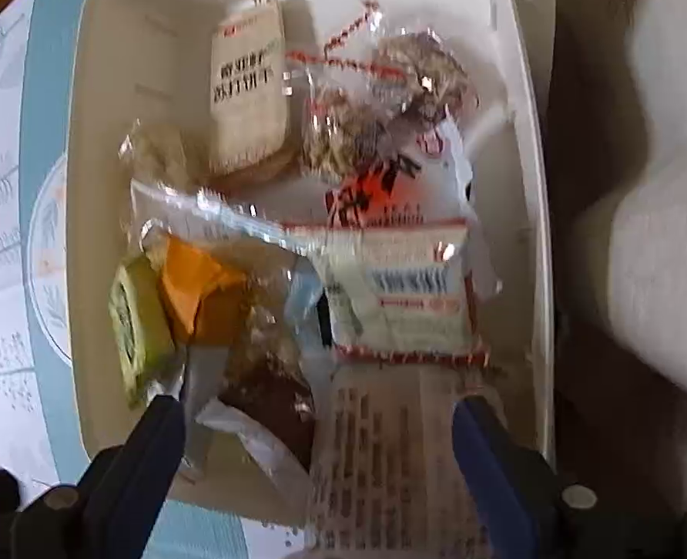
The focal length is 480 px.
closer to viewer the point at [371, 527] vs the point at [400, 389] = The point at [371, 527].
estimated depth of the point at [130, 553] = 7.2 centimetres.
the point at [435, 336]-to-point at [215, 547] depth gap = 13.3 centimetres.
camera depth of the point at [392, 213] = 19.8 centimetres.
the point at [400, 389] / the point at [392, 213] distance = 7.3 centimetres.
